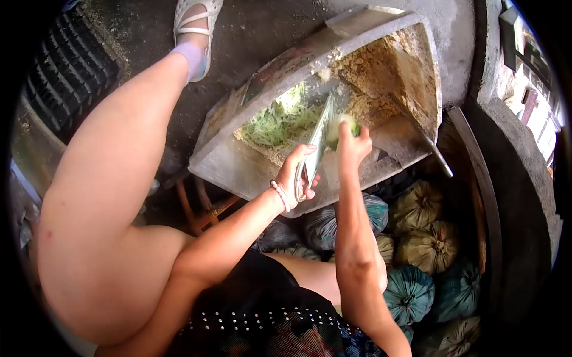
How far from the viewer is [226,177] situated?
1.276 ft

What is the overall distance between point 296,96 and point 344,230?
0.300 m

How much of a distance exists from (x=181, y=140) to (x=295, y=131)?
0.346 metres

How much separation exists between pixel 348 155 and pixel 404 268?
697 mm

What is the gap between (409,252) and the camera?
0.666m

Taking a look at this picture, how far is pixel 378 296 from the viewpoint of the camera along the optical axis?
0.699 feet

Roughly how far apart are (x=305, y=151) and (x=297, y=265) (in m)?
0.270

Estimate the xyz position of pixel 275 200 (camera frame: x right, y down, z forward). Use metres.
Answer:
(-0.022, 0.044, 0.292)

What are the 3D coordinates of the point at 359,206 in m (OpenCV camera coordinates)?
(0.134, 0.063, 0.328)

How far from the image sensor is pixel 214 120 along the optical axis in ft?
1.236

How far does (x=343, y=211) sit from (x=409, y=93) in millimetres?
335

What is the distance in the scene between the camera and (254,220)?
0.269m

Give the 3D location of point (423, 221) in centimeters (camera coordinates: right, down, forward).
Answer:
(68.0, 24.4, 72.4)

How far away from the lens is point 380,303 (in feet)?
0.649

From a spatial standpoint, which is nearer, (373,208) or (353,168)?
(353,168)

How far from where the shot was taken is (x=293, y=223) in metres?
1.004

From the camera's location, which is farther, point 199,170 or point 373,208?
point 373,208

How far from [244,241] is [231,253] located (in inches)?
1.11

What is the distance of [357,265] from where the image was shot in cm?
28.6

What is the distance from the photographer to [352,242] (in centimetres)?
31.0
